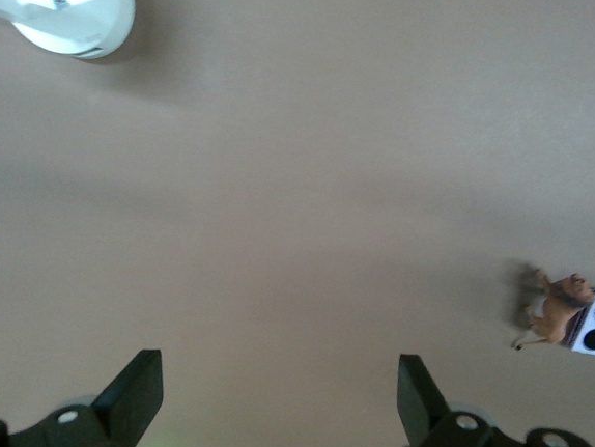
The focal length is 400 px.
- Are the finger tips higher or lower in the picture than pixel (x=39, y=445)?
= higher
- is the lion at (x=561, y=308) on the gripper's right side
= yes
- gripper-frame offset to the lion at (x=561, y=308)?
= right by 30.0 cm, down by 5.7 cm and forward by 28.5 cm
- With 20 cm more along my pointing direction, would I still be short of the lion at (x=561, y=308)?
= yes
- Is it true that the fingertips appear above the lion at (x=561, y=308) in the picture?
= no
